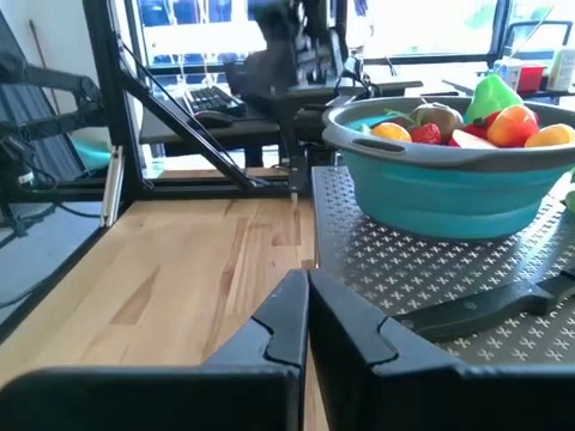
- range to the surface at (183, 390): 3cm
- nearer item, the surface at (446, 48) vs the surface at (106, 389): the surface at (106, 389)
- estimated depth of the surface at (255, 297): 45cm
